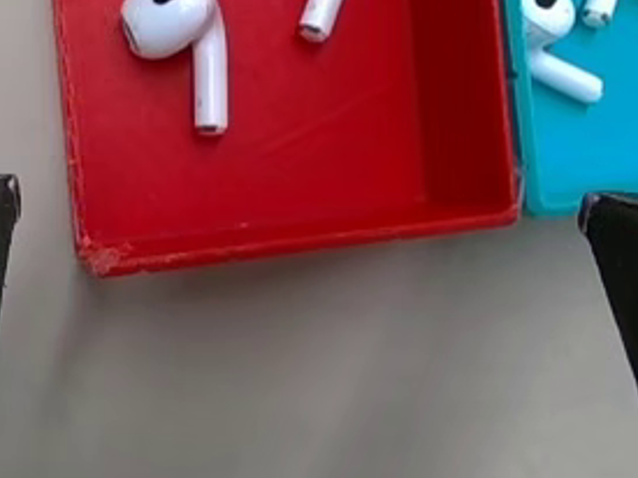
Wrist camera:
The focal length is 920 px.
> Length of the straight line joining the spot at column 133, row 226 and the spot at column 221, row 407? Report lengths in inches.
1.5in
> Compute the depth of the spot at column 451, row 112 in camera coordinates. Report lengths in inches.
6.7in
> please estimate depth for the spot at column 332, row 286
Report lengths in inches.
7.0in
